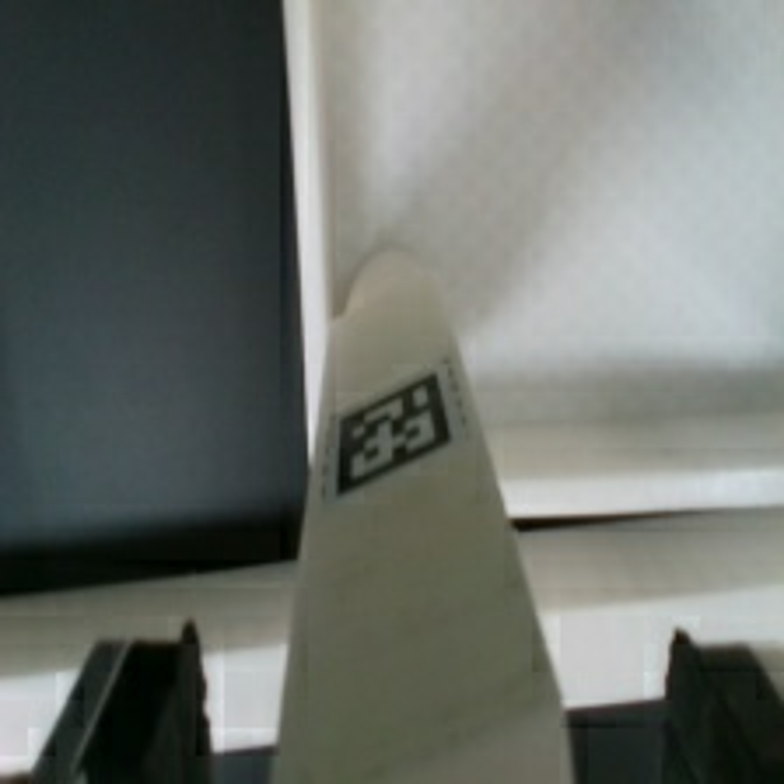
The actual length of the square black-and-white tag is close to 0.022 m.
Measured from the camera, the square black-and-white tag is 0.104 m away.
